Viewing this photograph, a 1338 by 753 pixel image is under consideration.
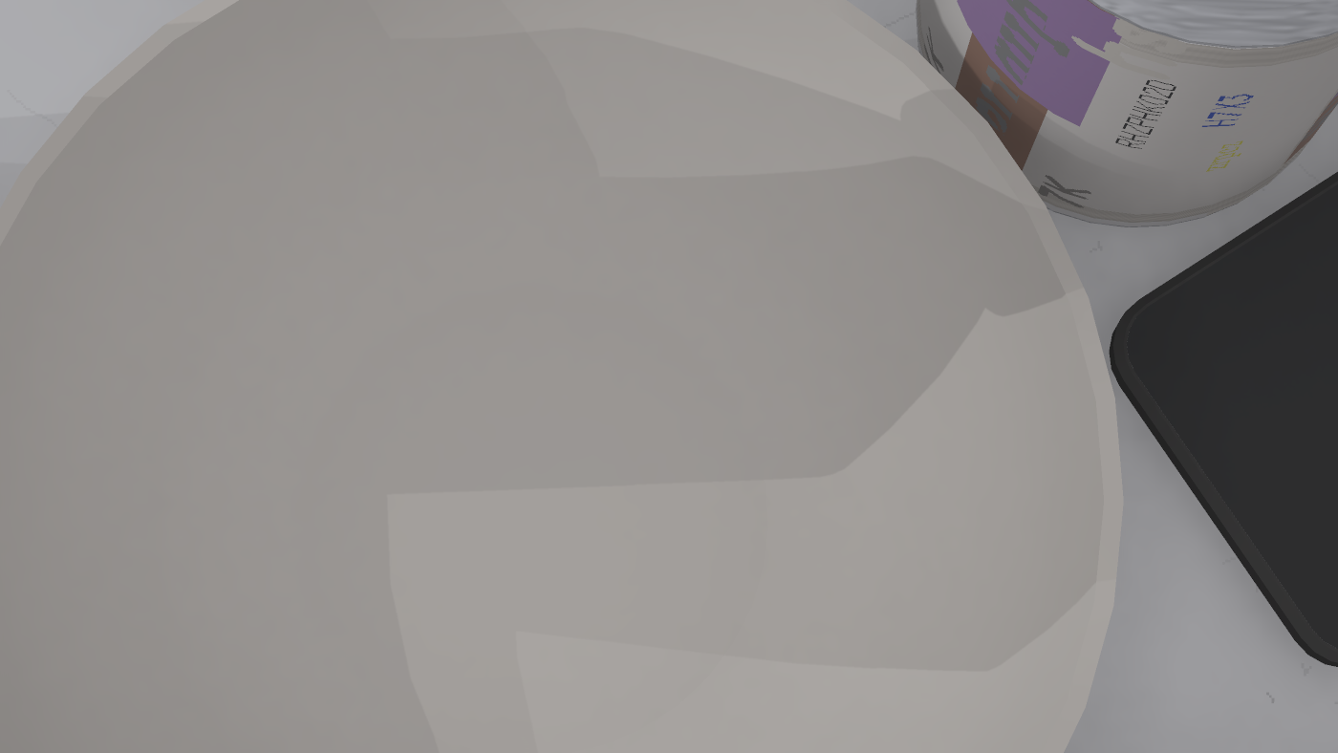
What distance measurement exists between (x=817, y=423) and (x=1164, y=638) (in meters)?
0.068

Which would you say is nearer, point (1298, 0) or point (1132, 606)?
point (1298, 0)

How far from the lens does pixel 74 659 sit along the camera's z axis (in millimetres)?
476

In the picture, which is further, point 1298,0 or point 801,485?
point 801,485

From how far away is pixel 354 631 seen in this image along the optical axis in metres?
0.496

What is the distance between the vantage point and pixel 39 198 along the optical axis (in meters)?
0.472

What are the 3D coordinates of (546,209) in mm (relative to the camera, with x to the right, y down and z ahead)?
(-21, -28, 508)

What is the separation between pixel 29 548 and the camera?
1.561ft

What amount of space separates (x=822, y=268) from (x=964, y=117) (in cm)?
4.1

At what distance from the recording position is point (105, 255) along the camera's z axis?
1.592ft

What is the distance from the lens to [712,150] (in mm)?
499

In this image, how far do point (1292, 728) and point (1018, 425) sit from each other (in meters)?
0.071

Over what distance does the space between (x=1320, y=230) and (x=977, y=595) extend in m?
0.088

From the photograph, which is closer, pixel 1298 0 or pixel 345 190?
pixel 1298 0

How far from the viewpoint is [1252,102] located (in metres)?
0.437

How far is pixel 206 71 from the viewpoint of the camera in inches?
18.98

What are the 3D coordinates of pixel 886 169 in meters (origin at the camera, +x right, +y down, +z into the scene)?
(0.035, -0.034, 0.487)

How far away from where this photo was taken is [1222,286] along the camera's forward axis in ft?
1.647

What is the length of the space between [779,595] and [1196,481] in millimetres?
72

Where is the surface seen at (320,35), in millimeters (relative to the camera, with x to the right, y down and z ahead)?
(-57, -55, 487)

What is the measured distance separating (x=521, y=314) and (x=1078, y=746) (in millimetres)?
118
